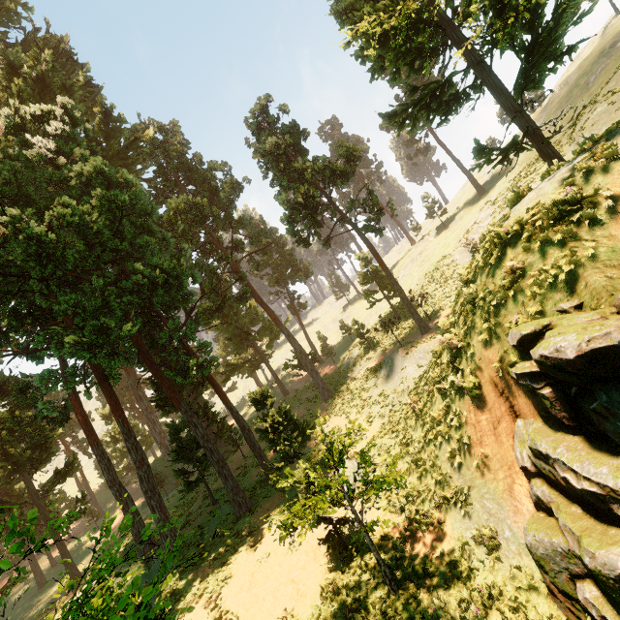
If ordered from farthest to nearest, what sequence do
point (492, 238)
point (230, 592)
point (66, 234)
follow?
point (66, 234) → point (230, 592) → point (492, 238)

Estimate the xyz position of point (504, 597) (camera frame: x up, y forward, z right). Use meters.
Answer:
(-6.88, 7.43, 4.65)

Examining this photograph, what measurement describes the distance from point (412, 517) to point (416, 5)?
17.8 m

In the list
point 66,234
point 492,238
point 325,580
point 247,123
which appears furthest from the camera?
point 247,123

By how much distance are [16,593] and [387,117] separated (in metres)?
59.1

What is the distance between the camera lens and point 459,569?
8688 millimetres

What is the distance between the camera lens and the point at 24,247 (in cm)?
1520

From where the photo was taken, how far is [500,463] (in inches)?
344

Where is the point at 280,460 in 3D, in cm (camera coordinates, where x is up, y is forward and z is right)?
(-864, 1778, -169)

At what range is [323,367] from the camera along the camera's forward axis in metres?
43.1

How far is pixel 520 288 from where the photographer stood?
780 centimetres

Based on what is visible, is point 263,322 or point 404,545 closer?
point 404,545

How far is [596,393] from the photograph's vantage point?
522 centimetres

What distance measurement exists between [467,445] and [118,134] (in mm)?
38624

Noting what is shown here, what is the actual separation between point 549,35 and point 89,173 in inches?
970

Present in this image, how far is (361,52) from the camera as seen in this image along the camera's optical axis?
745 inches

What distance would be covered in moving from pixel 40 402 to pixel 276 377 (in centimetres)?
2589

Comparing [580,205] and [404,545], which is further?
[404,545]

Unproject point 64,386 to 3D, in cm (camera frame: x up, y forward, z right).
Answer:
(-422, 1720, -1363)

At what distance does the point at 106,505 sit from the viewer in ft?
165

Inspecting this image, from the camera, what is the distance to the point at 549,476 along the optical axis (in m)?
6.53

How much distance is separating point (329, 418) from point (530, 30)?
25901 millimetres

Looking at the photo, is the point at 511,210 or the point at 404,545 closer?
the point at 511,210
